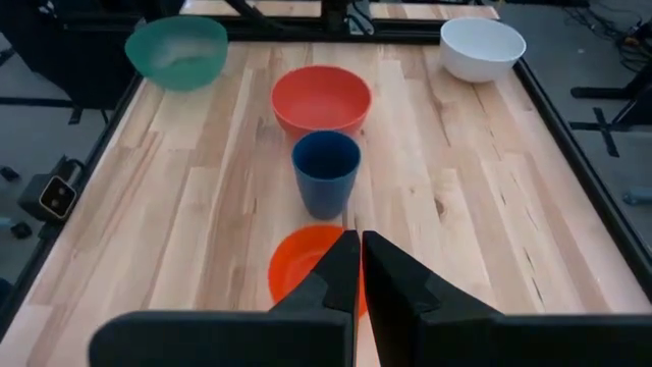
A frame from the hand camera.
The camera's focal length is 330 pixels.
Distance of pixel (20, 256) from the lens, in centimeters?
136.2 centimeters
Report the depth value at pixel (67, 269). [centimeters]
39.0 centimeters
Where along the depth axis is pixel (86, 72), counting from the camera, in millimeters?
1747 millimeters
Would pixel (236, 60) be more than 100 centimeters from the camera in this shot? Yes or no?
no
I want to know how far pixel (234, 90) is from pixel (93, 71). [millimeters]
1605 millimeters
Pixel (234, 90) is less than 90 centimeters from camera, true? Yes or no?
yes
